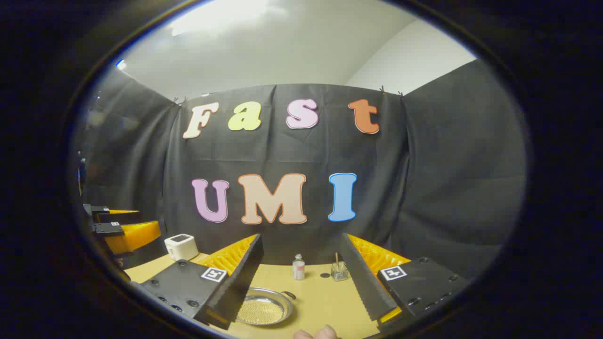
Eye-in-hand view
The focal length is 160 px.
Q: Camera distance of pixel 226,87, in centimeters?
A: 202.6
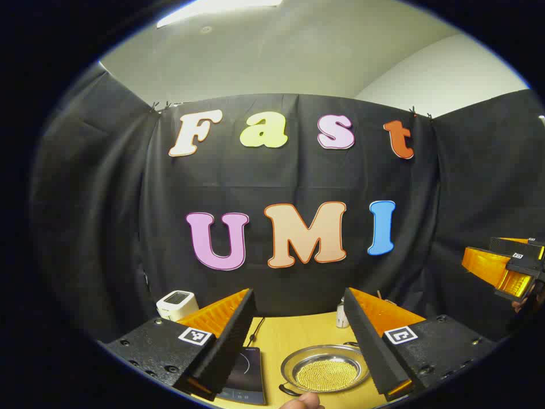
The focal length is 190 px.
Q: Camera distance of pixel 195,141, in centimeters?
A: 84.1
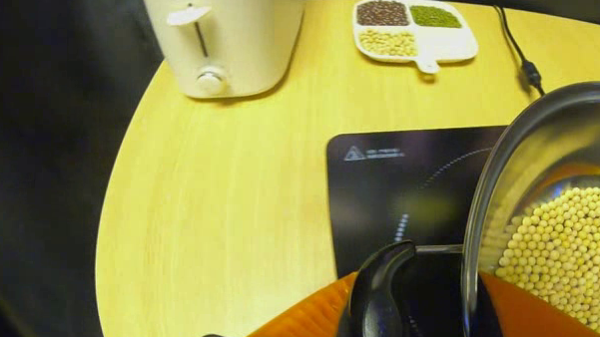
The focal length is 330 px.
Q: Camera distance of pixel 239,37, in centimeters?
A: 25.8
